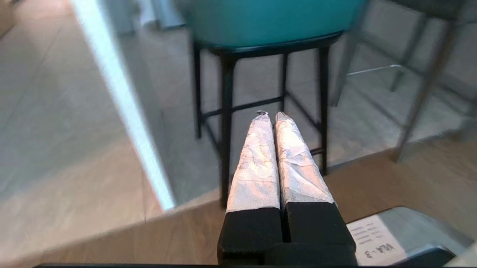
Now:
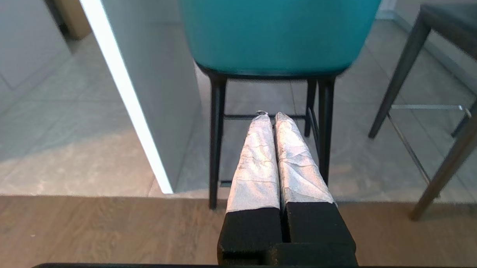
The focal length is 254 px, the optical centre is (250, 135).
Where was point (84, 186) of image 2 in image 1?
[59, 234]
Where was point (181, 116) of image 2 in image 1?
[158, 124]
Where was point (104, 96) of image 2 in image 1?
[38, 130]
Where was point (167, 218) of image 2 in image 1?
[180, 234]
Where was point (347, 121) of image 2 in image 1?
[309, 97]
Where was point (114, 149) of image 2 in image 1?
[81, 183]
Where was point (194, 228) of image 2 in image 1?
[215, 233]
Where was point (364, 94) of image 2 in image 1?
[312, 72]
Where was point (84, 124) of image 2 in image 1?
[23, 166]
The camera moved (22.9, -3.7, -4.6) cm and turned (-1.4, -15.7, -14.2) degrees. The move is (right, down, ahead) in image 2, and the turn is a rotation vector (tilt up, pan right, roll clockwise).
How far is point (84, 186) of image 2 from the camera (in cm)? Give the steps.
Match in image 1: (59, 234)
Lens distortion: small
Without the rotation = (59, 234) rotated by (1.4, 15.7, 14.2) degrees = (138, 179)
Disparity in x = 138 - 84 = 54 px
Pixels from centre = 138 - 250 = -112 px
Depth = (focal length * move right - pixels from centre * move ahead) / disparity = (254 * 22.9 - (-112) * (-4.6)) / 54 = (5816.6 - 515.2) / 54 = 5301.4 / 54 = 98.2 cm
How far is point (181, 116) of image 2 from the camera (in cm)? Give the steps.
Match in image 1: (158, 124)
Lens distortion: small
Without the rotation = (158, 124) rotated by (1.4, 15.7, 14.2) degrees = (236, 106)
Disparity in x = 236 - 181 = 55 px
Pixels from centre = 236 - 250 = -14 px
Depth = (focal length * move right - pixels from centre * move ahead) / disparity = (254 * 22.9 - (-14) * (-4.6)) / 55 = (5816.6 - 64.4) / 55 = 5752.2 / 55 = 104.6 cm
